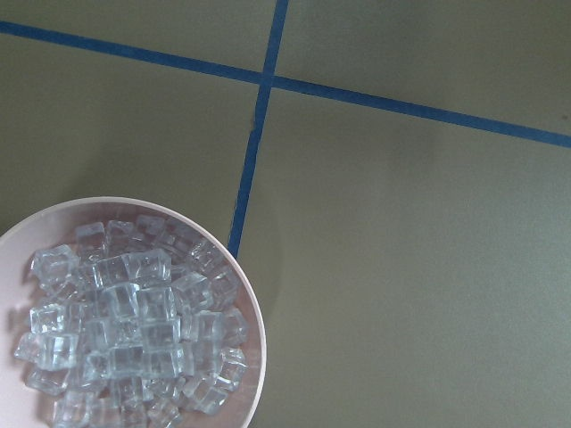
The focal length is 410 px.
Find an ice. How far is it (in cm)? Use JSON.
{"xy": [90, 235], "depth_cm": 30.8}
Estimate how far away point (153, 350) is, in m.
0.304
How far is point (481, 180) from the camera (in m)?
0.363
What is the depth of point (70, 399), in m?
0.310
